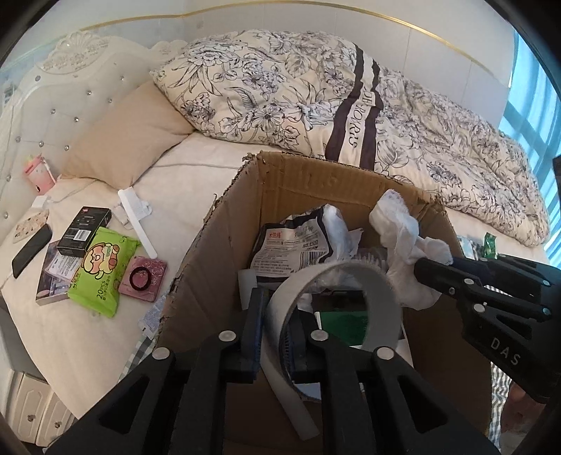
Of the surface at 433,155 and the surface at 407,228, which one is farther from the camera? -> surface at 433,155
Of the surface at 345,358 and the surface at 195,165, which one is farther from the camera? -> surface at 195,165
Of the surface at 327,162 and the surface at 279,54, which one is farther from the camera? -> surface at 279,54
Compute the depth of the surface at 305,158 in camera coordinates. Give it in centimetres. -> 20.4
